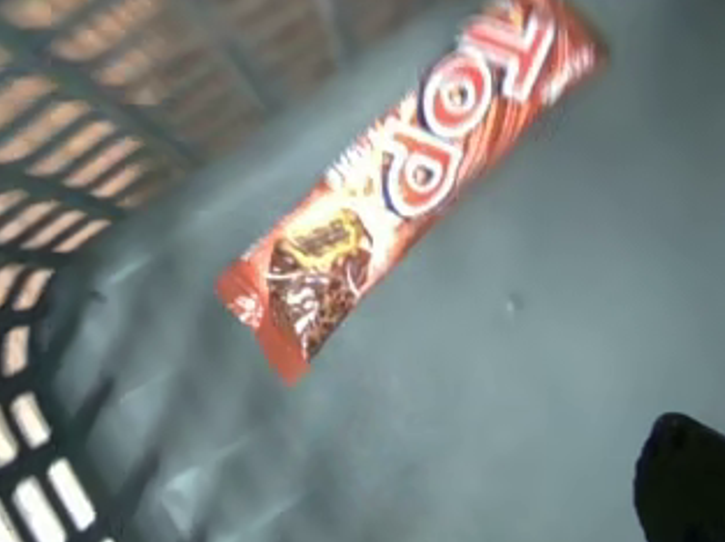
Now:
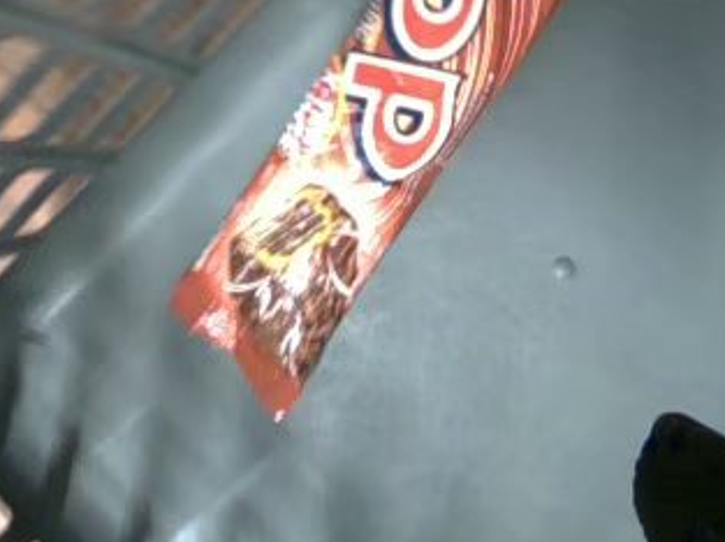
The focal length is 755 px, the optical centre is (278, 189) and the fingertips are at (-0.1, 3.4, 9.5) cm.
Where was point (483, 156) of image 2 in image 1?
[470, 214]
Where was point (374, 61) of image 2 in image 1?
[405, 129]
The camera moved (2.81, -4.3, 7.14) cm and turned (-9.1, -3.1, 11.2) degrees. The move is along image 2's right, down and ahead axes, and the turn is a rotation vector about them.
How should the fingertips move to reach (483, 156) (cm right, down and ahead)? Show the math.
Same point in image 1: (470, 214)
Lens distortion: small
With the camera's turn undone = (470, 214) rotated by (9.1, 3.1, -11.2) degrees = (506, 51)
Shift in y = 51 - 156 = -105 px
Pixels from centre = 51 - 189 = -138 px
Depth = (focal length × move down - pixels from centre × move ahead) / shift = (755 × (-4.3) - (-138) × 7.14) / (-105) = (-3246.5 - (-985.32)) / (-105) = -2261.18 / (-105) = 21.5 cm
Right of the camera = (x - centre x) × depth / focal length = (483 - 278) × 21.5 / 755 = 5.8 cm
Down from the camera = (y - centre y) × depth / focal length = (156 - 189) × 21.5 / 755 = -0.9 cm
From the fingertips = (right, down, depth) - fingertips = (5.8, -0.9, 21.5) - (-0.1, 3.4, 9.5) = (5.9, -4.3, 12.0) cm
Between the fingers? no
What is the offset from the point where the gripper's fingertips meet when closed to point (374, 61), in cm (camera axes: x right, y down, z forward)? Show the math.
Same point in image 1: (405, 129)
Lens distortion: small
With the camera's turn undone = (405, 129) rotated by (9.1, 3.1, -11.2) degrees = (425, -24)
Shift in y = -24 - 61 = -85 px
Pixels from centre = -24 - 189 = -213 px
Depth = (focal length × move down - pixels from centre × move ahead) / shift = (755 × (-4.3) - (-213) × 7.14) / (-85) = (-3246.5 - (-1520.82)) / (-85) = -1725.68 / (-85) = 20.3 cm
Right of the camera = (x - centre x) × depth / focal length = (374 - 278) × 20.3 / 755 = 2.6 cm
Down from the camera = (y - centre y) × depth / focal length = (61 - 189) × 20.3 / 755 = -3.4 cm
From the fingertips = (right, down, depth) - fingertips = (2.6, -3.4, 20.3) - (-0.1, 3.4, 9.5) = (2.7, -6.8, 10.8) cm
Between the fingers? no
